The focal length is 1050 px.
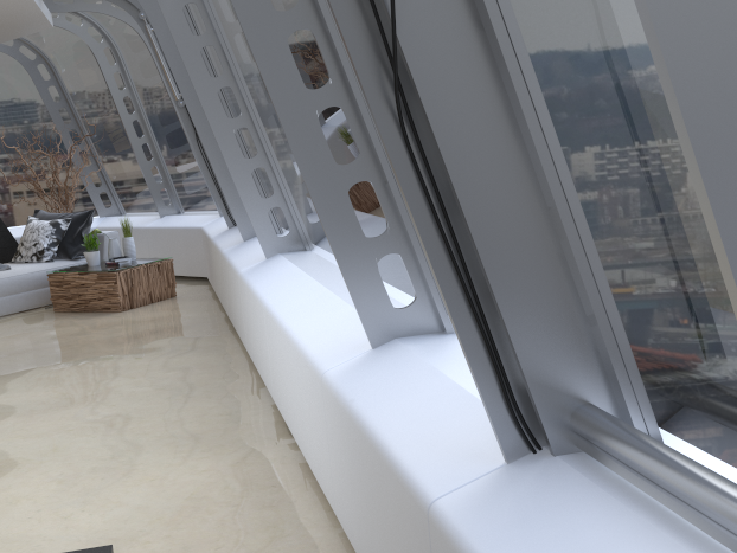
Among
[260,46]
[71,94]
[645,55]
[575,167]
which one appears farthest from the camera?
[71,94]

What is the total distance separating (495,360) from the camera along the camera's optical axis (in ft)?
8.26

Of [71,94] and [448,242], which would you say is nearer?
[448,242]

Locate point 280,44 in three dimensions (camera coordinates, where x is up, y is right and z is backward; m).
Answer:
(0.84, -0.32, -3.83)

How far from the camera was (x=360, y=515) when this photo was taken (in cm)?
351

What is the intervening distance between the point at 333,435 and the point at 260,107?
134 inches

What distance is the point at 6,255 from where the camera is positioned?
12605mm

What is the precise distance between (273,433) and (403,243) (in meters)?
1.90

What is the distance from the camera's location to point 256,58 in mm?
3821

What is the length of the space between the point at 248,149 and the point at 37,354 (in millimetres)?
2406

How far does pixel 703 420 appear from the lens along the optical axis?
2.14 meters

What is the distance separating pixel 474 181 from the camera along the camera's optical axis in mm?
2368

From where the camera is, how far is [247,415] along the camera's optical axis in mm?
5969

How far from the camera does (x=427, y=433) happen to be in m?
2.97

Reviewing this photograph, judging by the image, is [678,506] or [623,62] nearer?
[623,62]

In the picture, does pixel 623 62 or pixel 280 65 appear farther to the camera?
pixel 280 65

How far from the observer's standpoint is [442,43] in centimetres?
231

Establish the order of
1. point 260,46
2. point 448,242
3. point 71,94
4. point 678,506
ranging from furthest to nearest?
point 71,94, point 260,46, point 448,242, point 678,506

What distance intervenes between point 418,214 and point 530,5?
55cm

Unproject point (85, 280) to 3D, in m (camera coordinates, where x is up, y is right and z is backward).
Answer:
(-0.04, -2.83, -10.44)

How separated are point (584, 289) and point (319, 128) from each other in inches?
68.4

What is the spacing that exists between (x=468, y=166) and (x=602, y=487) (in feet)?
2.49

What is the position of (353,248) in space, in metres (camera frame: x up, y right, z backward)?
(0.11, -0.06, -3.98)
